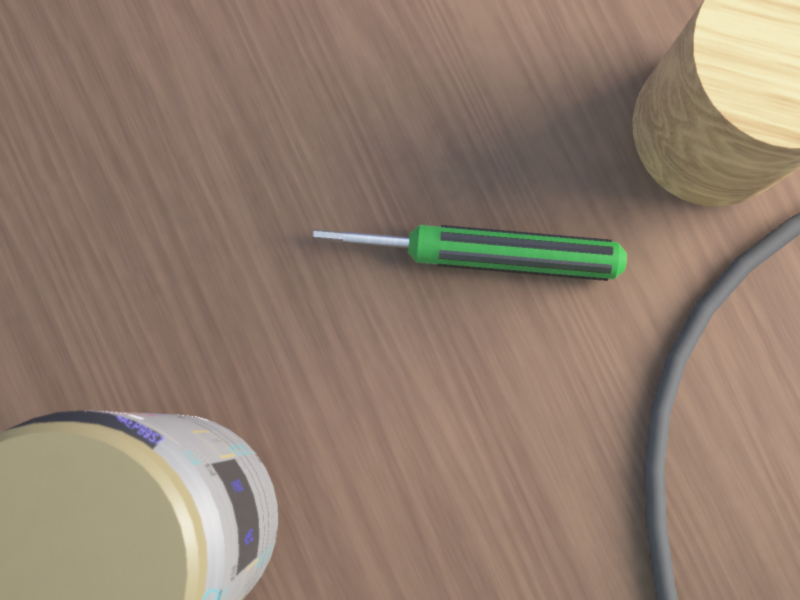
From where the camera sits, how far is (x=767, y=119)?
0.987 feet

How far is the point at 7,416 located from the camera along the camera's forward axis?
373 millimetres

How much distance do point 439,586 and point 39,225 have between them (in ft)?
0.583

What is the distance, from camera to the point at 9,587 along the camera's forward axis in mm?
233

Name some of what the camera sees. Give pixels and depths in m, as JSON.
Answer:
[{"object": "screwdriver", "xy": [500, 250], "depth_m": 0.366}]

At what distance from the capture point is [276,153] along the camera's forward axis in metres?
0.382

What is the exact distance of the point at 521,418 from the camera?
0.372 m

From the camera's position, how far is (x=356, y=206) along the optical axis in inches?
14.97

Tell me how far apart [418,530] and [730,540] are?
101 mm

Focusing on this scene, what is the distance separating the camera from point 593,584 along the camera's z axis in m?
0.367

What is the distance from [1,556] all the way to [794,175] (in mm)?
277

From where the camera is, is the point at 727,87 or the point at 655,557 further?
the point at 655,557

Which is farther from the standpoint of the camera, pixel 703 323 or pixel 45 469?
pixel 703 323

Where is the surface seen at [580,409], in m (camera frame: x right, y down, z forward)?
(0.059, 0.036, 0.373)

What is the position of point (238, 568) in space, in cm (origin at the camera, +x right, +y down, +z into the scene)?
(-3.9, 6.5, 27.7)

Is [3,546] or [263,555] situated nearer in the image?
[3,546]

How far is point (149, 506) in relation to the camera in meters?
0.235

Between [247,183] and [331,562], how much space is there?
12.8 cm
